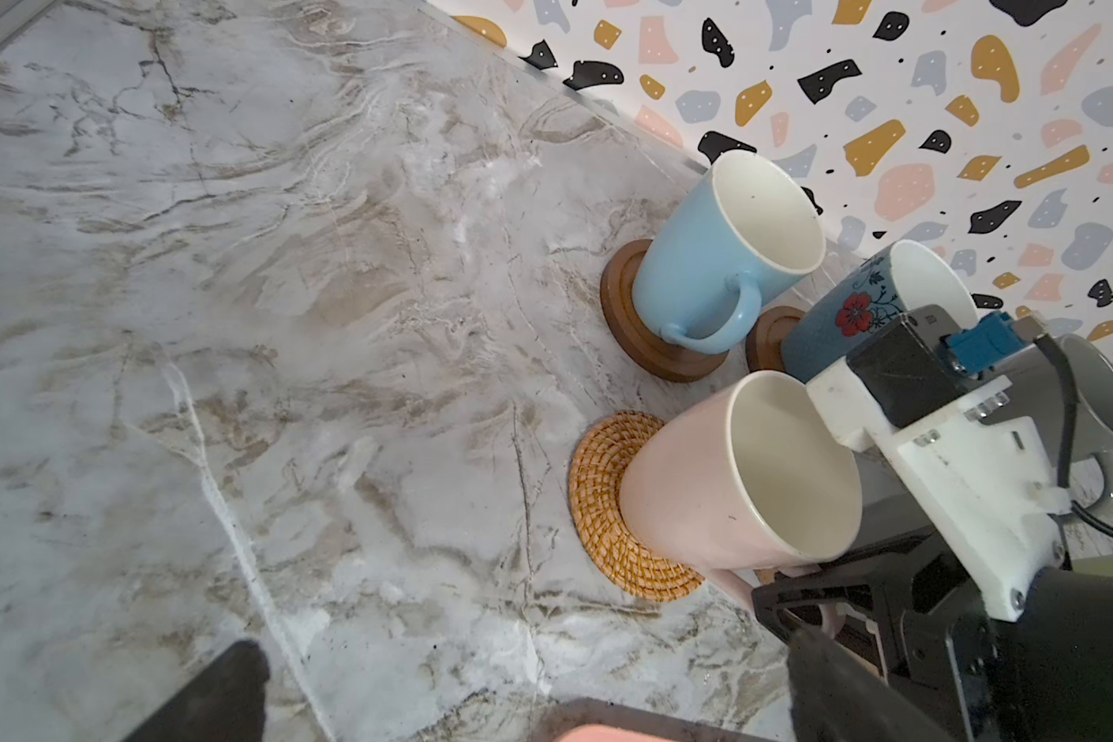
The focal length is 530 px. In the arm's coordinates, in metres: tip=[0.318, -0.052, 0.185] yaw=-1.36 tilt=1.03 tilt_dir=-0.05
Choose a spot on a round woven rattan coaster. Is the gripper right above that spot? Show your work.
Round woven rattan coaster: pixel (603, 526)
Going straight down, the gripper lands at: (368, 675)
Gap right in the picture ≈ 0.120 m
Gap up in the picture ≈ 0.069 m
Picture right, in the arm's axes = (cos(yaw), sin(yaw)) = (cos(-1.36), sin(-1.36)) = (0.209, -0.978)
Picture up, in the arm's axes = (-sin(yaw), cos(yaw)) = (0.978, 0.209)
Move = gap right * picture right + gap up * picture up = 0.120 * (0.209, -0.978) + 0.069 * (0.978, 0.209) = (0.093, -0.103) m
Goal = tip + move = (0.318, -0.052) + (0.093, -0.103) = (0.411, -0.155) m
Length of the move = sqrt(0.093^2 + (-0.103)^2) = 0.139 m
Lined up (within 0.02 m)? 0.139 >= 0.02, so no
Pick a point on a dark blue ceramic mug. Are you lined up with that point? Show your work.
Dark blue ceramic mug: pixel (834, 328)
Going straight down, the gripper lands at: (368, 675)
Gap right in the picture ≈ 0.277 m
Gap up in the picture ≈ 0.193 m
Picture right, in the arm's axes = (cos(yaw), sin(yaw)) = (cos(-1.36), sin(-1.36)) = (0.209, -0.978)
Picture up, in the arm's axes = (-sin(yaw), cos(yaw)) = (0.978, 0.209)
Move = gap right * picture right + gap up * picture up = 0.277 * (0.209, -0.978) + 0.193 * (0.978, 0.209) = (0.247, -0.231) m
Goal = tip + move = (0.318, -0.052) + (0.247, -0.231) = (0.565, -0.283) m
Length of the move = sqrt(0.247^2 + (-0.231)^2) = 0.338 m
Lined up (within 0.02 m)? 0.338 >= 0.02, so no
